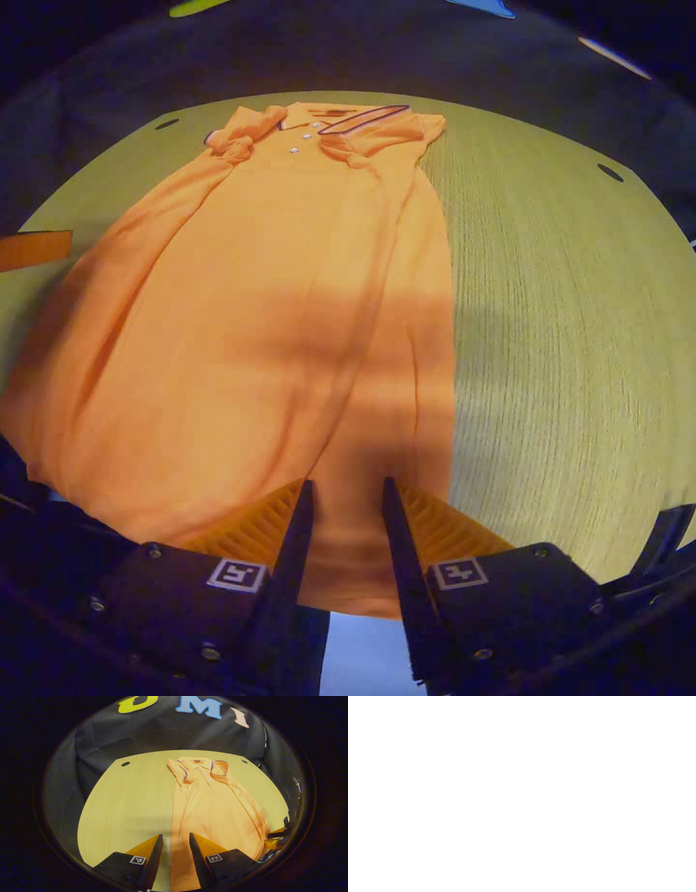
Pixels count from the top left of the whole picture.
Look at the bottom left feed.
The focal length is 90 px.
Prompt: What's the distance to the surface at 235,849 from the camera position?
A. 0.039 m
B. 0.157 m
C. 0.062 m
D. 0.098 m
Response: C

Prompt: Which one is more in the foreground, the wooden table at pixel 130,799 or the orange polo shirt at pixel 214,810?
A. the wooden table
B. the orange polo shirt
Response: B

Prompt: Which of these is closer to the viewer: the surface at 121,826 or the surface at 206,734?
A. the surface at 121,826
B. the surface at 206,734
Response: A

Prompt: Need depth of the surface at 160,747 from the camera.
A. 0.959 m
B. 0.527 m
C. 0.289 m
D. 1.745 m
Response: B

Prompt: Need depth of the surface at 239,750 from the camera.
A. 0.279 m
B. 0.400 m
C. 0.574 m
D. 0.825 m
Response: C

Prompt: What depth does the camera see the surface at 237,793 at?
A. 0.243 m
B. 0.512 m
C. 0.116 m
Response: A

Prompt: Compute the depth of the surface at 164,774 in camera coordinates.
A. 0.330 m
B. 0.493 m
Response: A

